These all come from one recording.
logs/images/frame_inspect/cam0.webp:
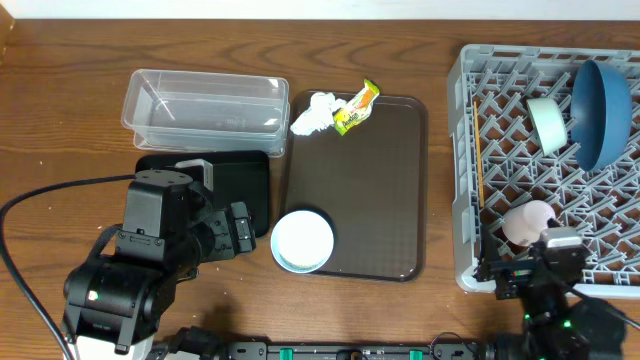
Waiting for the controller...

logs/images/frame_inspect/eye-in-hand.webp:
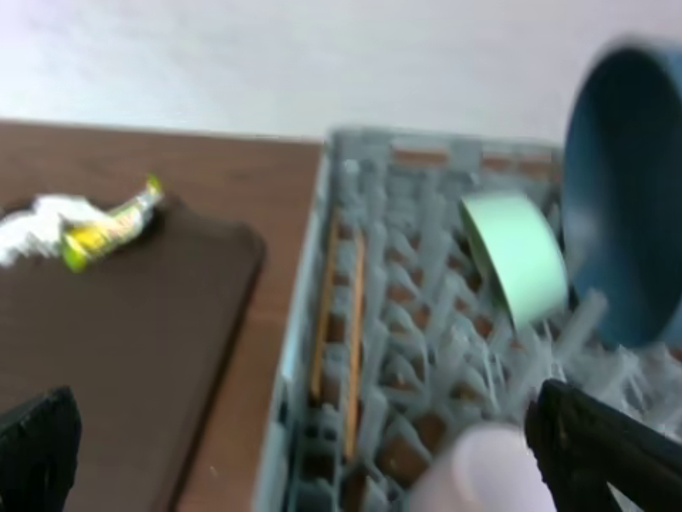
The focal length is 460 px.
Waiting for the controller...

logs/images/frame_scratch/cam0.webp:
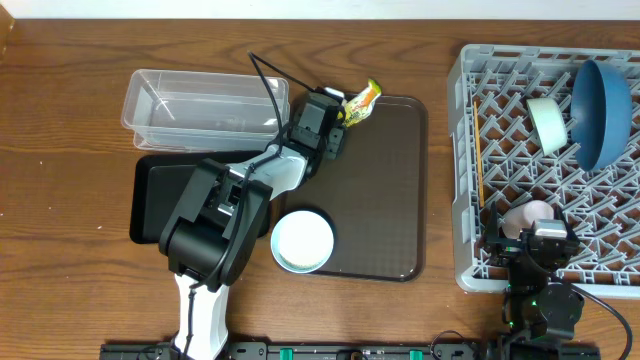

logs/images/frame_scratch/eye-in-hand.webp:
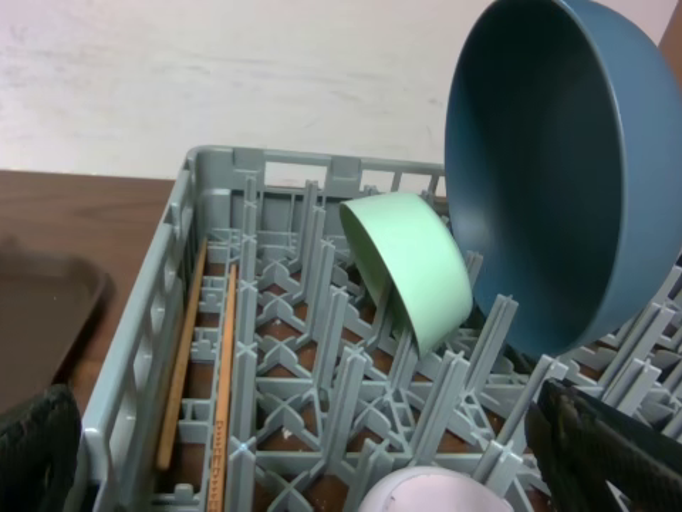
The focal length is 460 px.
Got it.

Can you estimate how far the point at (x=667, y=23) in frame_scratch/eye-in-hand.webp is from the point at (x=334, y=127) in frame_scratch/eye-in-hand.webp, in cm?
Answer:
A string stretched from the point at (x=334, y=127) in frame_scratch/eye-in-hand.webp to the point at (x=667, y=23) in frame_scratch/eye-in-hand.webp would measure 42.7 centimeters.
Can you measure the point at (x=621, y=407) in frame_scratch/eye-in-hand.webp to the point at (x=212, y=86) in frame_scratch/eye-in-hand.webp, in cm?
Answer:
The point at (x=621, y=407) in frame_scratch/eye-in-hand.webp and the point at (x=212, y=86) in frame_scratch/eye-in-hand.webp are 48.7 centimeters apart.
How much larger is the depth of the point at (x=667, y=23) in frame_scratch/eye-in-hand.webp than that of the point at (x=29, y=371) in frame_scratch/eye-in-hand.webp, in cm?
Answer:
The depth of the point at (x=667, y=23) in frame_scratch/eye-in-hand.webp minus the depth of the point at (x=29, y=371) in frame_scratch/eye-in-hand.webp comes out to 31.9 centimeters.
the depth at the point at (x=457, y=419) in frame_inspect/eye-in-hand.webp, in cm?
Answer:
The camera depth at the point at (x=457, y=419) in frame_inspect/eye-in-hand.webp is 34.7 centimeters.
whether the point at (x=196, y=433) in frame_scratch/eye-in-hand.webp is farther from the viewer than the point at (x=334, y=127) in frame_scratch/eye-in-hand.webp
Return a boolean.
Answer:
false
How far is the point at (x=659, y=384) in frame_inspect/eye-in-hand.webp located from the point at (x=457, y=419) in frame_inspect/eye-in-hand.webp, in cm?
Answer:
The actual distance between the point at (x=659, y=384) in frame_inspect/eye-in-hand.webp and the point at (x=457, y=419) in frame_inspect/eye-in-hand.webp is close to 17.1 centimeters.
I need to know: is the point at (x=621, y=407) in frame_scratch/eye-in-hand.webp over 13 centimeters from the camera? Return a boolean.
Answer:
true
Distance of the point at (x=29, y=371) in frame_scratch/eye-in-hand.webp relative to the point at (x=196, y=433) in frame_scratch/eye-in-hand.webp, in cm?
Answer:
The real-world distance between the point at (x=196, y=433) in frame_scratch/eye-in-hand.webp and the point at (x=29, y=371) in frame_scratch/eye-in-hand.webp is approximately 12.5 centimeters.
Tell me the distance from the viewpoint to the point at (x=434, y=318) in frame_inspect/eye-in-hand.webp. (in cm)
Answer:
Along the camera's viewing axis, the point at (x=434, y=318) in frame_inspect/eye-in-hand.webp is 37.8 centimeters out.
